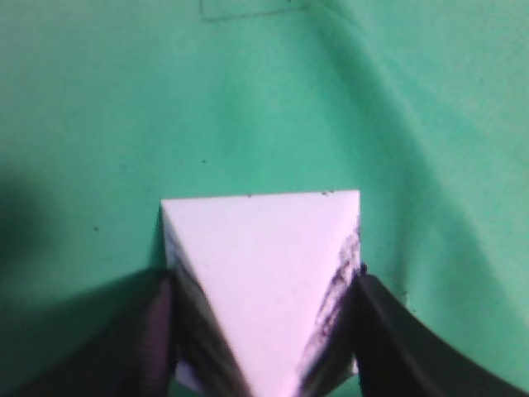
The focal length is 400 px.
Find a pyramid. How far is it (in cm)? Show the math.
Position in the image: (265, 264)
Edges: (181, 300), (344, 292)
Apparent size = sqrt((344 - 181)^2 + (300 - 292)^2) = 163 px
Physical size: about 4.3 cm
Distance = focal length * physical size / apparent size = 400 * 4.3 / 163 = 10.6 cm
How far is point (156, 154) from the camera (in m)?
0.12
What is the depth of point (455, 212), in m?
0.13
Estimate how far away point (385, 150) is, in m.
0.13
